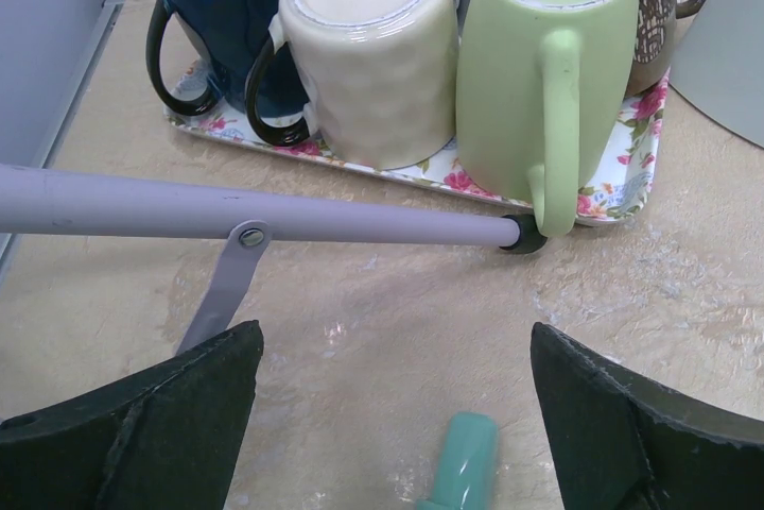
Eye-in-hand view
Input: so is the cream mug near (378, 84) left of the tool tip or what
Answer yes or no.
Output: yes
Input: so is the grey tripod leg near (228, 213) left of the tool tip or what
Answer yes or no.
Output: yes
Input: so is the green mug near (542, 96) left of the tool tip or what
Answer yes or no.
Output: no
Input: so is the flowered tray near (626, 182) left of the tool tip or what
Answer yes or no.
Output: no
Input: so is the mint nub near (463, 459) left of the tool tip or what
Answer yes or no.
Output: no
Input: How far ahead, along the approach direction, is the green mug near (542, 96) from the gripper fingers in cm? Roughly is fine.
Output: 9
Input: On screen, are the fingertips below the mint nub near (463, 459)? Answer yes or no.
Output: no
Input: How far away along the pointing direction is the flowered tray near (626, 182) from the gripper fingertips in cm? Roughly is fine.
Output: 11
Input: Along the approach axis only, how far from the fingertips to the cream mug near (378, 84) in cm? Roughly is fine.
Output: 12
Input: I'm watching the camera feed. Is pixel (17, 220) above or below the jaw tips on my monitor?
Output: above
